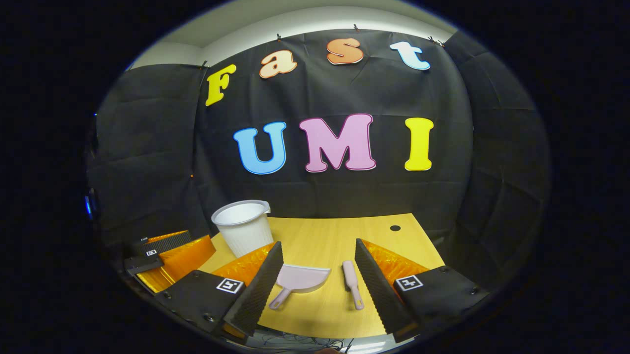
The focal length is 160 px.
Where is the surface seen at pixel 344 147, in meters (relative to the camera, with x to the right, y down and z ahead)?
(0.108, -0.120, 0.557)

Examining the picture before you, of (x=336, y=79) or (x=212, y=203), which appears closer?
(x=336, y=79)

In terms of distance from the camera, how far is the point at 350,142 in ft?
1.791

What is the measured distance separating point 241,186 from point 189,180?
37.8 centimetres

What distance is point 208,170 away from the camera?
27.76 inches

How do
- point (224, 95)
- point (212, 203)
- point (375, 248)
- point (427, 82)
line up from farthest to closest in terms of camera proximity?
point (212, 203)
point (224, 95)
point (427, 82)
point (375, 248)

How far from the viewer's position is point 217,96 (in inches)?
22.08

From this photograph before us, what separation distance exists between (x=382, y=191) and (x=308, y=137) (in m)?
0.373

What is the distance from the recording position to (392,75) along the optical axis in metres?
0.415

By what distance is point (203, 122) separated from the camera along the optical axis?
0.618 m

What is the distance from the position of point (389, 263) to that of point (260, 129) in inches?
25.34

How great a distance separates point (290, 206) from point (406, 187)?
510mm

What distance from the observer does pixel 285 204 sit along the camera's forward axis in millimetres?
697

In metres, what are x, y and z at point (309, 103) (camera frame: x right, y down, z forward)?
(-0.021, -0.302, 0.520)

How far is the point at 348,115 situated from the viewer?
1.678 ft

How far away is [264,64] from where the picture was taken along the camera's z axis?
0.477 meters

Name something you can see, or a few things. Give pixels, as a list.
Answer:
- wooden bench (334, 235)

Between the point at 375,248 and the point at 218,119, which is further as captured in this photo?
the point at 218,119
